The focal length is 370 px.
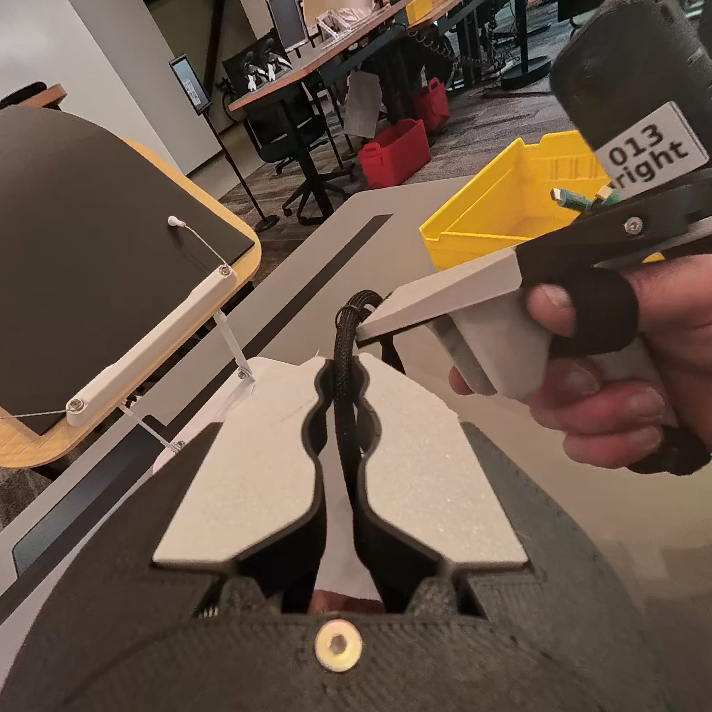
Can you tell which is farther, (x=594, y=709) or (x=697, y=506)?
(x=697, y=506)

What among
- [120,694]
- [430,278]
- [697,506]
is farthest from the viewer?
[697,506]

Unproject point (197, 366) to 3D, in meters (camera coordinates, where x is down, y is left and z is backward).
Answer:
(0.022, 0.285, -0.645)

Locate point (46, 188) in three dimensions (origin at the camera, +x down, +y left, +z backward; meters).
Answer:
(-0.176, 0.333, -0.399)

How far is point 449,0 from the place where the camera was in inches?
111.62

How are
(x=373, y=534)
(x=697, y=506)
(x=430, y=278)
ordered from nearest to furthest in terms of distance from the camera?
(x=373, y=534) → (x=430, y=278) → (x=697, y=506)

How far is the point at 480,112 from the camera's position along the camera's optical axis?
3.229 m

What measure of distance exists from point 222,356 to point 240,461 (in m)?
0.594

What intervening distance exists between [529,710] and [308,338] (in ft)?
1.784

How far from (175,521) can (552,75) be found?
0.241 metres

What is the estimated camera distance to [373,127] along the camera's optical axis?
3.480 m

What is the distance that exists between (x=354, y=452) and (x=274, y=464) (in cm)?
5.3

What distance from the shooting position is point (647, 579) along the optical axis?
0.229 metres

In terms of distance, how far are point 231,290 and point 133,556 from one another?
38.3cm

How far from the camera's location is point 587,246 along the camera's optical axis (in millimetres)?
136

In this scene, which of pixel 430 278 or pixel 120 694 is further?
pixel 430 278

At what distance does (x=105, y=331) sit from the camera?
13.69 inches

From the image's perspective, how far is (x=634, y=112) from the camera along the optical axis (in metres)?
0.178

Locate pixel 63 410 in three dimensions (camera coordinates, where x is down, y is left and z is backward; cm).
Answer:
(4.9, 25.9, -31.1)

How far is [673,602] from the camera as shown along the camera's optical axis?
0.218 meters

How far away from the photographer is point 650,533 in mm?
247

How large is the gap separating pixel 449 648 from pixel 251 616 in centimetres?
2.7
